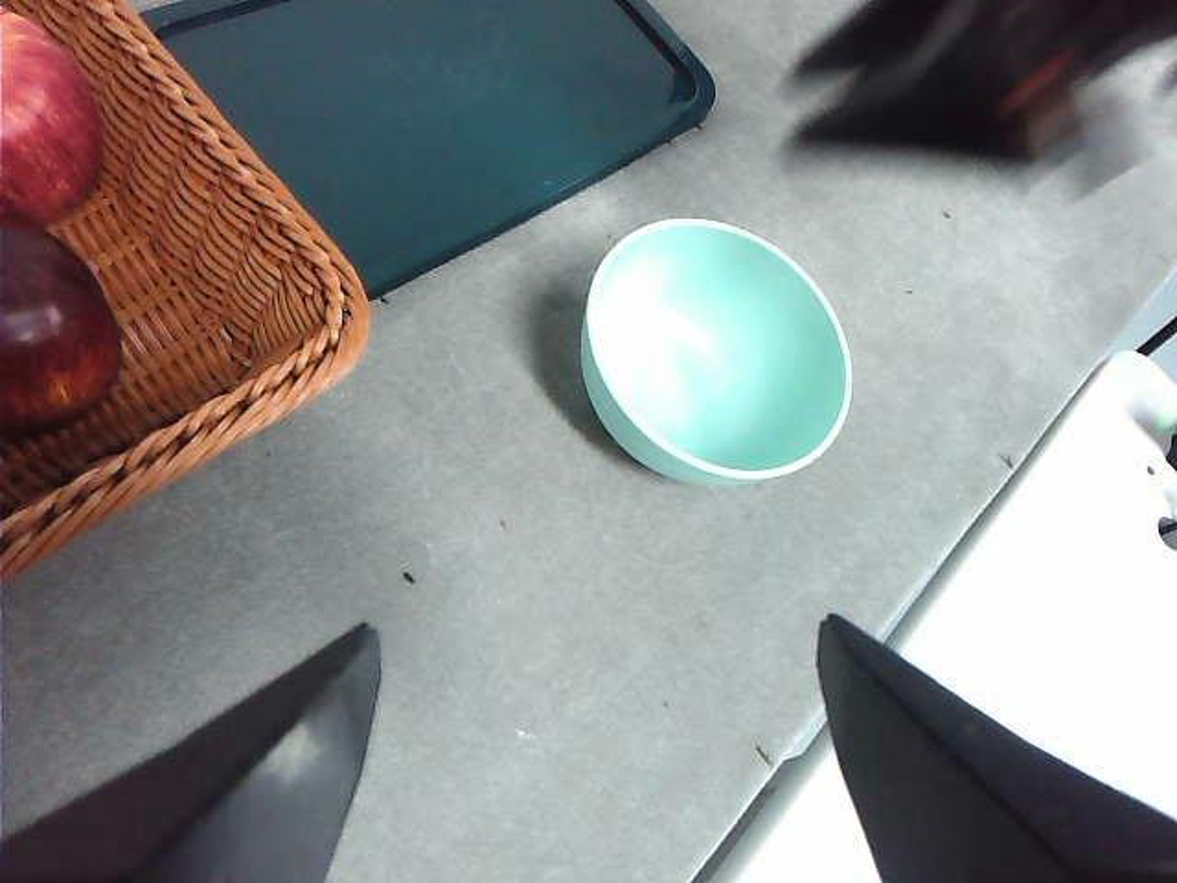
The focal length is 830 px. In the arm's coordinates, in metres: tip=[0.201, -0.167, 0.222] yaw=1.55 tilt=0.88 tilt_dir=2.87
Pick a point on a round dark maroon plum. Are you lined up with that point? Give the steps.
Round dark maroon plum: at (46, 344)
Going straight down, the gripper lands at: (447, 785)
Error right in the picture ~ -0.135 m
Error up in the picture ~ 0.111 m
Picture right, in the arm's axes = (cos(yaw), sin(yaw)) = (cos(1.55), sin(1.55)) = (0.021, 1.000)
Picture up, in the arm's axes = (-sin(yaw), cos(yaw)) = (-1.000, 0.021)
Move = error right * picture right + error up * picture up = -0.135 * (0.021, 1.000) + 0.111 * (-1.000, 0.021) = (-0.114, -0.133) m
New position = tip + move = (0.201, -0.167) + (-0.114, -0.133) = (0.087, -0.300) m
Length of the move = sqrt((-0.114)**2 + (-0.133)**2) = 0.175 m
Lined up (within 0.02 m)? 0.175 >= 0.02, so no
